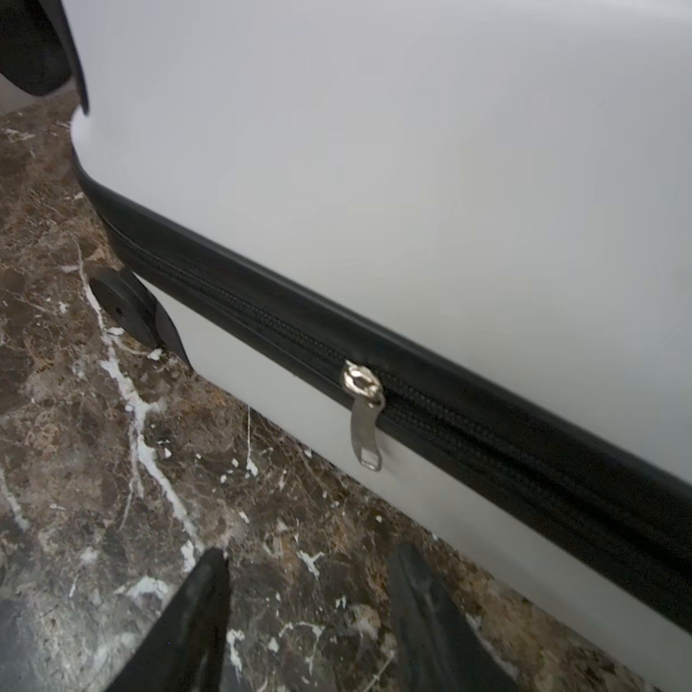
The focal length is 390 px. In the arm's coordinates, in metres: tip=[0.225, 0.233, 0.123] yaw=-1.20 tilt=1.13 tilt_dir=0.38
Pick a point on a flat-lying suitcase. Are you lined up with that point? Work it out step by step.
Flat-lying suitcase: pixel (492, 232)
Where the gripper would land if lowered vertically: (315, 617)
Offset right in the picture: about 0.034 m
Offset up in the picture: about 0.041 m
Picture right, in the arm's axes = (cos(yaw), sin(yaw)) = (cos(-1.20), sin(-1.20)) = (0.362, -0.932)
Picture up, in the arm's axes = (-sin(yaw), cos(yaw)) = (0.932, 0.362)
Move = offset right * picture right + offset up * picture up = 0.034 * (0.362, -0.932) + 0.041 * (0.932, 0.362) = (0.051, -0.017) m
New position = tip + move = (0.225, 0.233) + (0.051, -0.017) = (0.276, 0.216) m
Distance to move = sqrt(0.051^2 + (-0.017)^2) = 0.054 m
Lined up (within 0.02 m)? 0.054 >= 0.02, so no
